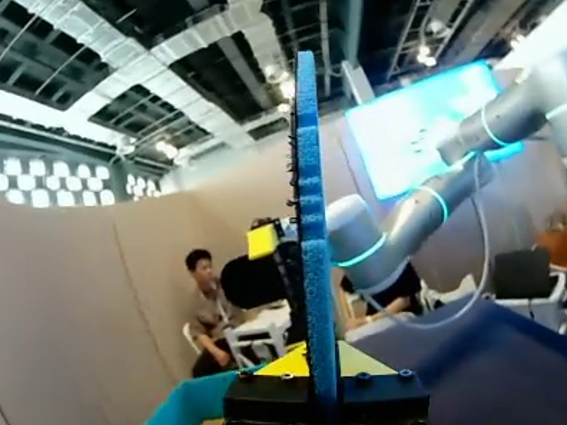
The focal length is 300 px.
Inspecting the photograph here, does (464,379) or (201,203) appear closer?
(464,379)

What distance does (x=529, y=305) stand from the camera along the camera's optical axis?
107.1 centimetres

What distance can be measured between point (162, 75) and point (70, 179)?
278.3 cm

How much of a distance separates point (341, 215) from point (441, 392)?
0.436 m

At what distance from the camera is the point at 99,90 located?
4041 mm

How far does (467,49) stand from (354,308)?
21.303ft

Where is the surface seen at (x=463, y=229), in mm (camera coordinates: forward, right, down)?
(1844, 1245, 111)

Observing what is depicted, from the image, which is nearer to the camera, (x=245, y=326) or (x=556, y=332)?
(x=556, y=332)

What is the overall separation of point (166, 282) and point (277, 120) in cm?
551.5

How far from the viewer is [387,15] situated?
4791mm

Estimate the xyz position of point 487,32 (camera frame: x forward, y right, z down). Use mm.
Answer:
(4450, 4082, -3932)

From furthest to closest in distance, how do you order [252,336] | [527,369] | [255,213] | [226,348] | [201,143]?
1. [201,143]
2. [255,213]
3. [226,348]
4. [252,336]
5. [527,369]

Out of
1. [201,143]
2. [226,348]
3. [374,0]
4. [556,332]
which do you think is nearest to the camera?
[556,332]

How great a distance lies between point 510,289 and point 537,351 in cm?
101.1

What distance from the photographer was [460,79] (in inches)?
60.46

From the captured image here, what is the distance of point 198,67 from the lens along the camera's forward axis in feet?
16.970

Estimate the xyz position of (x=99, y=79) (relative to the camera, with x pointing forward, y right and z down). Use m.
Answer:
(3.918, -3.057, -2.152)

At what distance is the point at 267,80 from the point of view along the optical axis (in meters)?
5.752

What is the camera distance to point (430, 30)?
16.708 ft

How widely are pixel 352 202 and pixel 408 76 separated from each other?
23.759ft

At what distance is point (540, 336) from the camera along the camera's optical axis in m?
0.466

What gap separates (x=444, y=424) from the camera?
392 mm

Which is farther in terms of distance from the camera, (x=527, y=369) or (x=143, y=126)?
(x=143, y=126)
